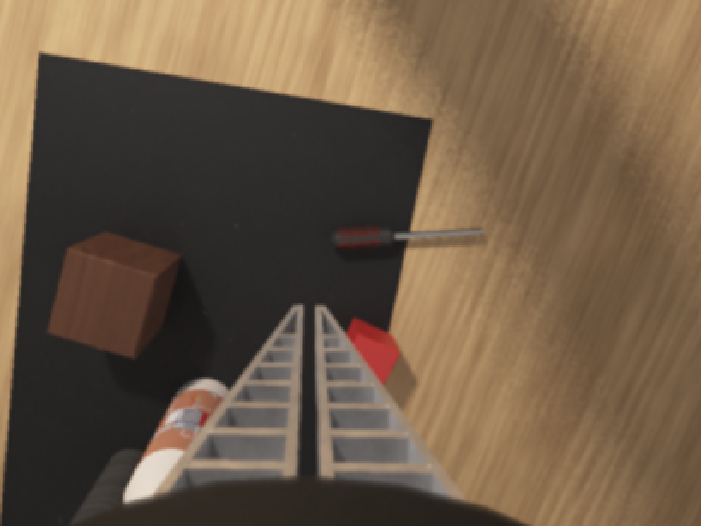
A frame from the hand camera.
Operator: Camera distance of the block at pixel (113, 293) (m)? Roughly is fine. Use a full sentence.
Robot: Relative to the camera, the block at pixel (113, 293) sits at a depth of 0.27 m.
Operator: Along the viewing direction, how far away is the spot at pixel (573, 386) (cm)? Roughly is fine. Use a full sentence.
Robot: From the lens, the spot at pixel (573, 386) is about 37 cm away.
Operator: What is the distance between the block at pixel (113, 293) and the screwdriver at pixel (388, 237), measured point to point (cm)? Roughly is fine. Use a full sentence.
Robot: The vector from the block at pixel (113, 293) to the screwdriver at pixel (388, 237) has a length of 18 cm.
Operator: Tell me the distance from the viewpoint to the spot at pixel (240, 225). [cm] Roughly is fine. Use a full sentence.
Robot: The spot at pixel (240, 225) lies at roughly 32 cm from the camera.
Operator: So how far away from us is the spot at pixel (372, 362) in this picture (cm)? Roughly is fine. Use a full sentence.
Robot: In camera coordinates, the spot at pixel (372, 362) has a depth of 32 cm.
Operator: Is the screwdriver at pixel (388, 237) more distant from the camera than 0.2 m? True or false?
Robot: True.
